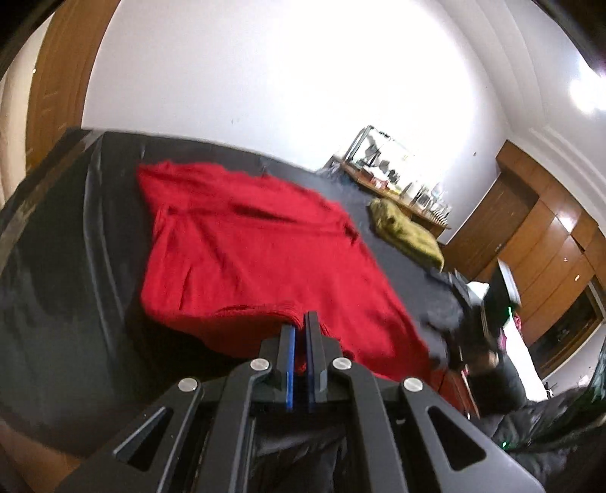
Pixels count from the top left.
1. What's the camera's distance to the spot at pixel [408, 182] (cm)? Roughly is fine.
259 cm.
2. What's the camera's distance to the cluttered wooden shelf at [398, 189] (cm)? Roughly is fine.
224 cm.
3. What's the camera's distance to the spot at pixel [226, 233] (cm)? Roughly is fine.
36 cm.
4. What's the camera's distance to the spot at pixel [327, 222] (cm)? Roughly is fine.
54 cm.
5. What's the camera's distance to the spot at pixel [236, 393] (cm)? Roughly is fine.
7 cm.
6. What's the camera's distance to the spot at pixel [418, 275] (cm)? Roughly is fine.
63 cm.
